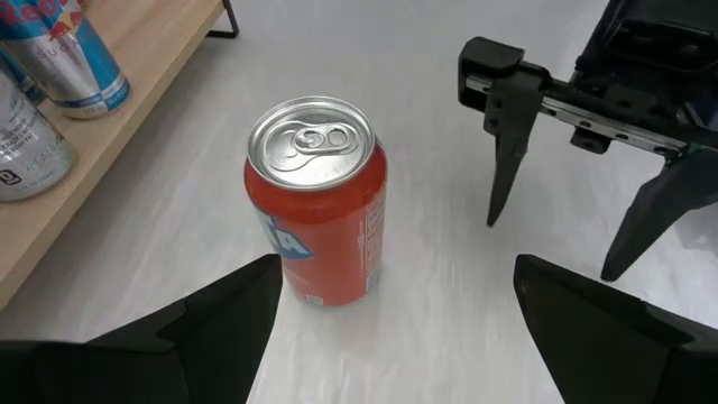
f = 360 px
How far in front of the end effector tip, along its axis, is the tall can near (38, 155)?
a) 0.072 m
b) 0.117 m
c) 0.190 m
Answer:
b)
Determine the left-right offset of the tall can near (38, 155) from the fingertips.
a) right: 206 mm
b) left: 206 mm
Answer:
b)
